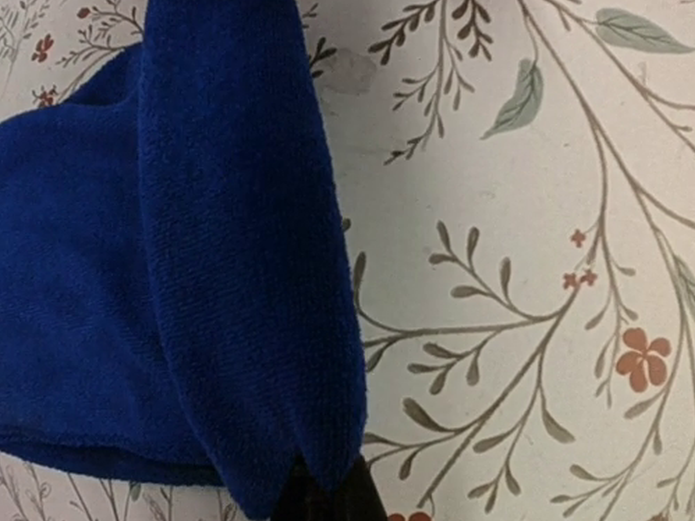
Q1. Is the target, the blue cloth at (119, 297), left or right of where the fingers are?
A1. left

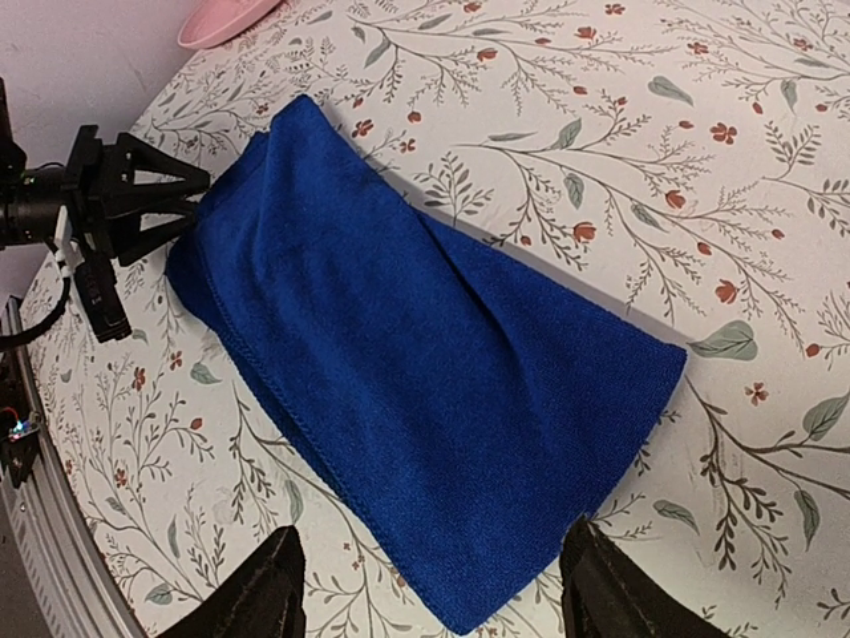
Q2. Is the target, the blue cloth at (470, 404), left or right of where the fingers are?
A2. right

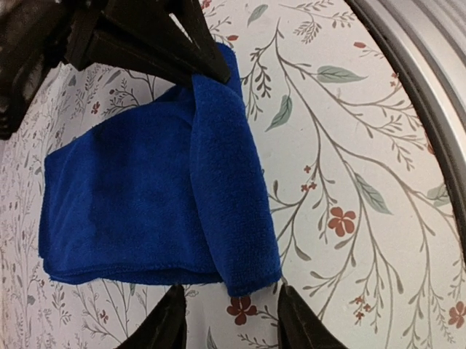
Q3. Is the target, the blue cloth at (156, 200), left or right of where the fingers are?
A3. left

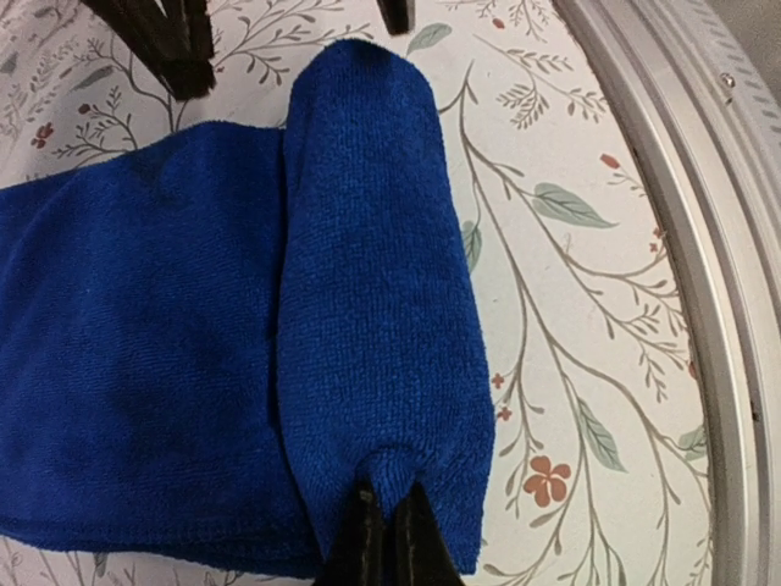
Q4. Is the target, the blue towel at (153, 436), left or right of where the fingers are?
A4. left

